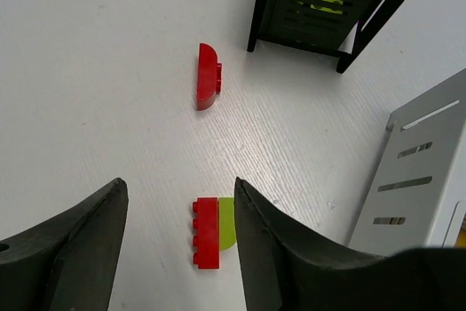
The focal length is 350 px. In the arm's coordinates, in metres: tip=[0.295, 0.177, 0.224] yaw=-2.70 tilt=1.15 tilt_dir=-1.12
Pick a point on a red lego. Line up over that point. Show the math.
Red lego: pixel (205, 225)
Where the gripper would land: (192, 218)
Offset right in the picture ≈ 0.012 m
Offset up in the picture ≈ -0.007 m
Picture right, in the arm's axes = (cos(yaw), sin(yaw)) = (cos(-2.70), sin(-2.70)) = (-0.904, -0.427)
Picture up, in the arm's axes = (-sin(yaw), cos(yaw)) = (0.427, -0.904)
Move = offset right × picture right + offset up × picture up = 0.012 × (-0.904, -0.427) + (-0.007) × (0.427, -0.904) = (-0.014, 0.001) m
Target = tip + move = (0.295, 0.177) + (-0.014, 0.001) = (0.281, 0.178) m
Length of the move = √((-0.014)² + 0.001²) = 0.014 m
Already lined up (within 0.02 m)? 0.014 < 0.02, so yes
